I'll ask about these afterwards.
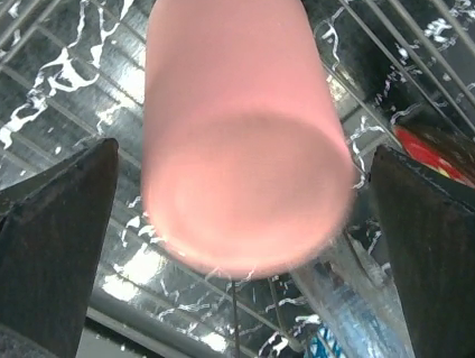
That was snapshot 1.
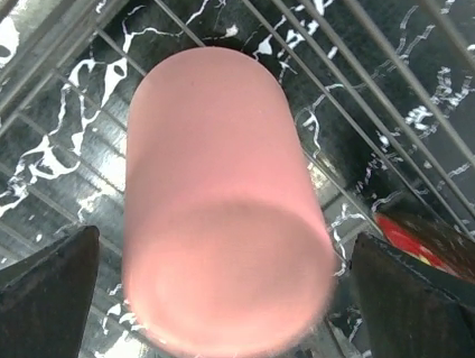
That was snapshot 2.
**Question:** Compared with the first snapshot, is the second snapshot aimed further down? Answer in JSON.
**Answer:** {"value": "no"}

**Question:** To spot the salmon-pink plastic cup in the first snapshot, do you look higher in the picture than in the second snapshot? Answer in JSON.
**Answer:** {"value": "yes"}

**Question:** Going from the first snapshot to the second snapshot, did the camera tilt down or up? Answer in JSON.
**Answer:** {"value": "up"}

